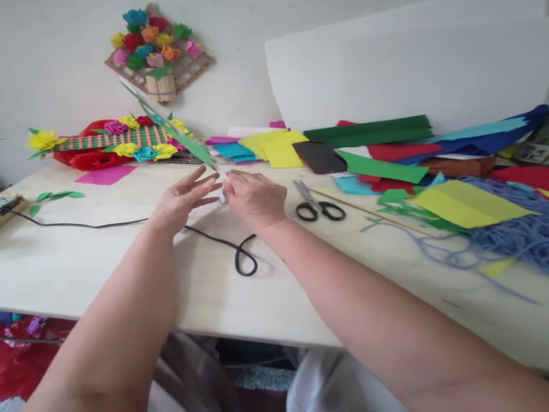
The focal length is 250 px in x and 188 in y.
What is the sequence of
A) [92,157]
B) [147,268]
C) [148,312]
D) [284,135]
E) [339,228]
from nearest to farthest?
1. [148,312]
2. [147,268]
3. [339,228]
4. [92,157]
5. [284,135]

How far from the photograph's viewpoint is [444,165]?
0.565 m

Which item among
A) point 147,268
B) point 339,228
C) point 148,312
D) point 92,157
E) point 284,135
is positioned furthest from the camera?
point 284,135

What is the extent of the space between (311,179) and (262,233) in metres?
0.275

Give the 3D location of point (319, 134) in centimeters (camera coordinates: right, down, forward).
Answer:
(11.1, -24.5, 68.0)

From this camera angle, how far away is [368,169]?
1.856 ft

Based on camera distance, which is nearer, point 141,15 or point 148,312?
point 148,312

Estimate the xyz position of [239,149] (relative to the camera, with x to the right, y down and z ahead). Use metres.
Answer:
(-0.088, -0.191, 0.629)

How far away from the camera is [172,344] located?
16.06 inches

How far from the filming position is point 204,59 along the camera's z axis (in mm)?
590

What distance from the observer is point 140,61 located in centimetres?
51.3

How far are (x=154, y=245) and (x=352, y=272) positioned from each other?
207mm

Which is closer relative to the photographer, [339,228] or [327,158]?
[339,228]

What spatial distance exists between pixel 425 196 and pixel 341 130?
11.62 inches

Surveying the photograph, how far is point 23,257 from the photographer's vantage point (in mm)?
300

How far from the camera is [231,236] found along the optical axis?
378mm

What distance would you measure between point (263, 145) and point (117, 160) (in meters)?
0.388

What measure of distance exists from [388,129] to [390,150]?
9.0 cm

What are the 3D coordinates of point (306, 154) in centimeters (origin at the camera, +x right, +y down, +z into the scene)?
(7.4, -16.9, 64.0)

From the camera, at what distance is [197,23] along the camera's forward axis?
21.21 inches

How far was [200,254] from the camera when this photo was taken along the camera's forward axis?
1.133 feet

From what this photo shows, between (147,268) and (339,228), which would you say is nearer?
(147,268)

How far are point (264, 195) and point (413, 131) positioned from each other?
494 mm
